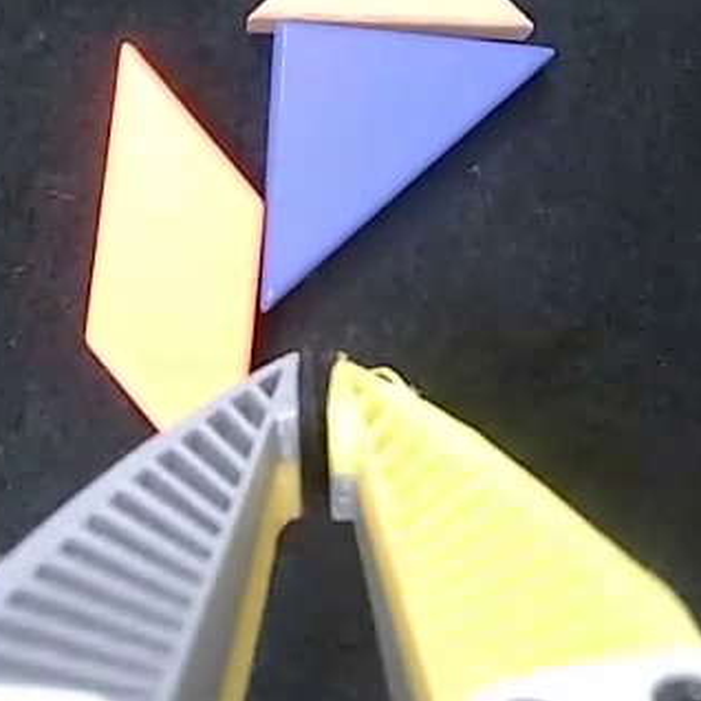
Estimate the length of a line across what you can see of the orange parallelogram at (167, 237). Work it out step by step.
Real span ≈ 2.6 cm
Opposite edges: (97, 230), (259, 248)
Apparent span = √((259 − 97)² + (248 − 230)²) = 163 px
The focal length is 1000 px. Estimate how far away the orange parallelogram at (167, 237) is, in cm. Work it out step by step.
Depth = focal length × real span / apparent span = 1000 × 2.6 / 163 = 16.0 cm
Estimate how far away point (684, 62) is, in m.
0.182
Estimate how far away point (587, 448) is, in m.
0.169
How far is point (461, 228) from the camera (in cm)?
17.1
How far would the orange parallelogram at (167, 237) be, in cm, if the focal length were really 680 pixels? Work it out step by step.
Depth = focal length × real span / apparent span = 680 × 2.6 / 163 = 10.8 cm
